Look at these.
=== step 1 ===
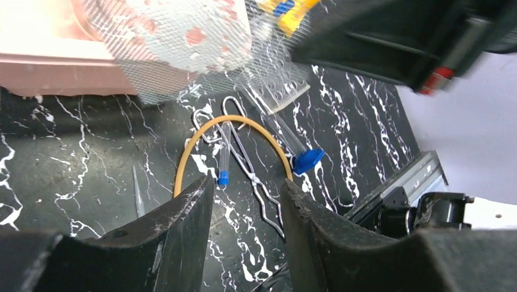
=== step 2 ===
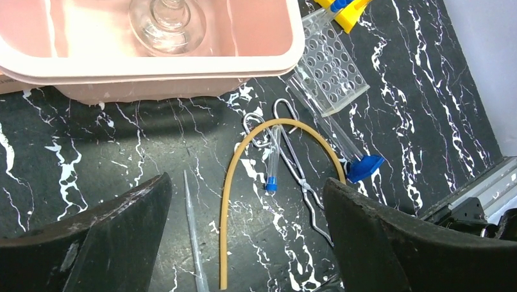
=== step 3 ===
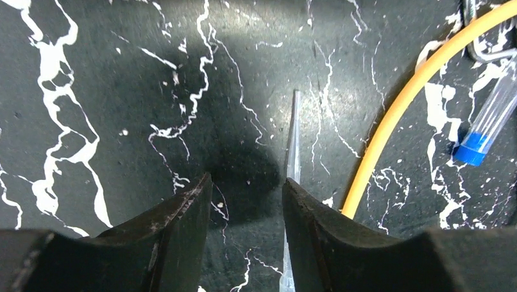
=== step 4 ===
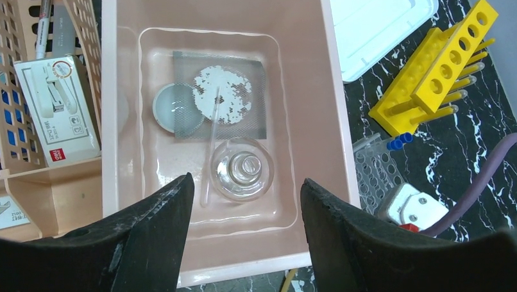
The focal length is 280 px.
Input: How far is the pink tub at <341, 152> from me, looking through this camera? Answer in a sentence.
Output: Looking through the camera, the pink tub at <341, 152> is about 10.4 inches away.
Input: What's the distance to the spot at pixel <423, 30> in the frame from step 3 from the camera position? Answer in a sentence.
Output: The camera sees the spot at pixel <423, 30> in the frame from step 3 at a depth of 5.6 inches.
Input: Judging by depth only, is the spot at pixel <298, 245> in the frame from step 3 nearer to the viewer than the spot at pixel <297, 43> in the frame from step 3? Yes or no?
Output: yes
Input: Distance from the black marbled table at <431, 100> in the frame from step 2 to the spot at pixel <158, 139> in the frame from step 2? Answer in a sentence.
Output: The estimated distance from the black marbled table at <431, 100> in the frame from step 2 to the spot at pixel <158, 139> in the frame from step 2 is 18.8 inches.
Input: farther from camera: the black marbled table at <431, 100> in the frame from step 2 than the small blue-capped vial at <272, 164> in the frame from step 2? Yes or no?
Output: yes
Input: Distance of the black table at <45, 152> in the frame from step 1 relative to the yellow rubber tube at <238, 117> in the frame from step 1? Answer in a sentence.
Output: Taking depth into account, the yellow rubber tube at <238, 117> in the frame from step 1 and the black table at <45, 152> in the frame from step 1 are 8.8 inches apart.
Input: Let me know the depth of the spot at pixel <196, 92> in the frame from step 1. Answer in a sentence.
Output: The distance between the lens and the spot at pixel <196, 92> in the frame from step 1 is 14.2 inches.
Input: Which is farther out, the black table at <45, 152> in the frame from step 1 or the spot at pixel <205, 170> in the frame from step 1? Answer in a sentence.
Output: Of the black table at <45, 152> in the frame from step 1 and the spot at pixel <205, 170> in the frame from step 1, the more distant from the viewpoint is the spot at pixel <205, 170> in the frame from step 1.
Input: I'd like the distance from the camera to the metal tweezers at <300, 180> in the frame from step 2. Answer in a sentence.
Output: From where the picture was taken, the metal tweezers at <300, 180> in the frame from step 2 is about 14.6 inches away.
